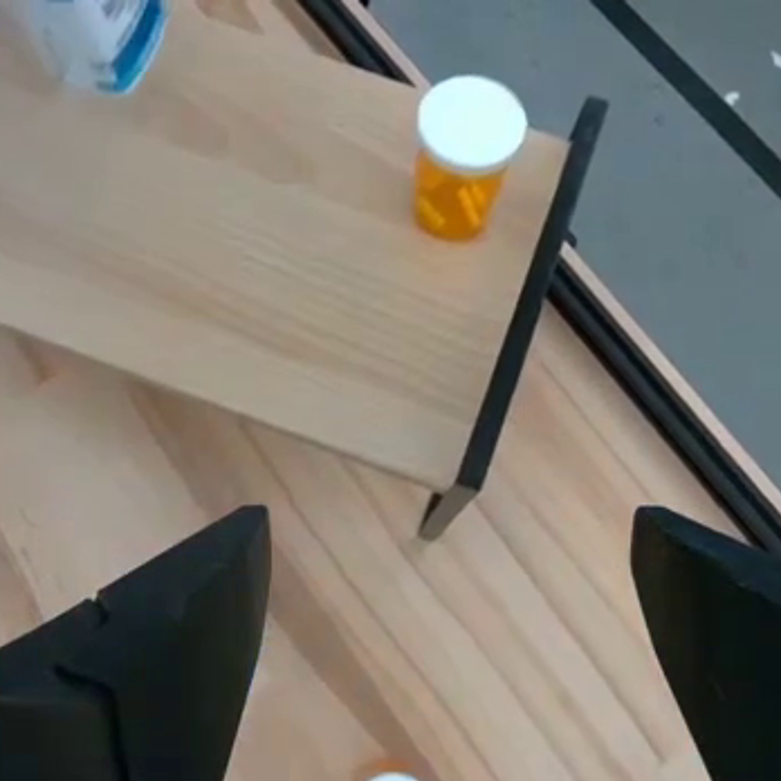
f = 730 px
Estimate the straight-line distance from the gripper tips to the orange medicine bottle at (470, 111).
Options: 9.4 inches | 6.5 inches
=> 9.4 inches
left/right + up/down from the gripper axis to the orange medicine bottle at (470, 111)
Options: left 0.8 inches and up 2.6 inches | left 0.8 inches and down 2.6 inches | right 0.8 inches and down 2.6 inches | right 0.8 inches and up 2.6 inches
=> right 0.8 inches and up 2.6 inches
